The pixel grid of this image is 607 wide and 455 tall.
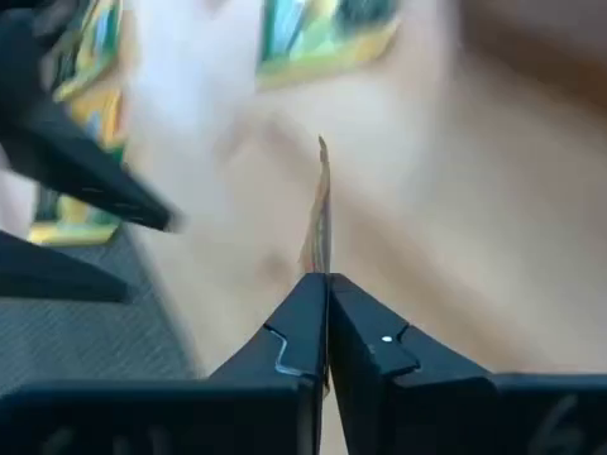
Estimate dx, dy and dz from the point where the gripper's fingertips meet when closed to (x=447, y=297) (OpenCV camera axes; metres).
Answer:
(0.047, 0.009, 0.049)

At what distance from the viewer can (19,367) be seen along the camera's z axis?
0.239m

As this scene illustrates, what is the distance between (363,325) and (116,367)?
0.181 meters

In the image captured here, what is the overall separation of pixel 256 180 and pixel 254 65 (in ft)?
0.235

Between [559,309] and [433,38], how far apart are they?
129 millimetres

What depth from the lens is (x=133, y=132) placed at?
0.844 ft

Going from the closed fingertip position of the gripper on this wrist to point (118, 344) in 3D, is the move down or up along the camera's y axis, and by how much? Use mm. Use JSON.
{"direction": "down", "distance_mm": 45}

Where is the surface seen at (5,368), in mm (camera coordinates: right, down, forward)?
(-182, 86, 244)

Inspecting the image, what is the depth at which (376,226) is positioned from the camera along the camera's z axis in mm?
178

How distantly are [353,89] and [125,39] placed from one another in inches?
7.43

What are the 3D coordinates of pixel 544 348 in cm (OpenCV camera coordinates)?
(8.2, 4.1, 14.2)

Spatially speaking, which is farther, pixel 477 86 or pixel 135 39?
pixel 135 39

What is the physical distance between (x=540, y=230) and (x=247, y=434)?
0.151 m

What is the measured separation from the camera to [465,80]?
180mm

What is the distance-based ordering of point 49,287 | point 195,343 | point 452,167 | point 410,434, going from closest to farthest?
point 410,434
point 49,287
point 452,167
point 195,343

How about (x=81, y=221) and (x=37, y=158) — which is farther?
(x=81, y=221)

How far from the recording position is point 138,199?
0.140 meters

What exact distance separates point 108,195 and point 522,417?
0.135 meters

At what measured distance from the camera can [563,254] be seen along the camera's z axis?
0.148 meters

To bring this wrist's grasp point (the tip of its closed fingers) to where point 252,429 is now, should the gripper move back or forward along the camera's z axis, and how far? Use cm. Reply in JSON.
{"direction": "back", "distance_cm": 7.6}

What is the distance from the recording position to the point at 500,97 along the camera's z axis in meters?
0.172

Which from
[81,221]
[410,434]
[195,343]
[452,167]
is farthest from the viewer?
[81,221]

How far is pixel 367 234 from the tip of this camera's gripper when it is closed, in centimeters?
7.3

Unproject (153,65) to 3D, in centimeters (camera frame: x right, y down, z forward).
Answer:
(-10.0, -10.8, 26.8)

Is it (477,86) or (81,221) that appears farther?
(81,221)

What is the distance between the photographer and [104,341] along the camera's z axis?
21.9 cm

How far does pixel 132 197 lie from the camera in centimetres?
13.9
